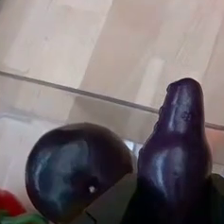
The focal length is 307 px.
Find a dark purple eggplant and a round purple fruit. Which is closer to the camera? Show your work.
Dark purple eggplant: pixel (175, 163), depth ≈ 9.5 cm
Round purple fruit: pixel (75, 169), depth ≈ 18.0 cm
Comparison: 9.5 < 18.0
Closer to the camera: dark purple eggplant
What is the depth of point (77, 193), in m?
0.177
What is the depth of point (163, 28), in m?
0.253
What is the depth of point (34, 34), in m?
0.261
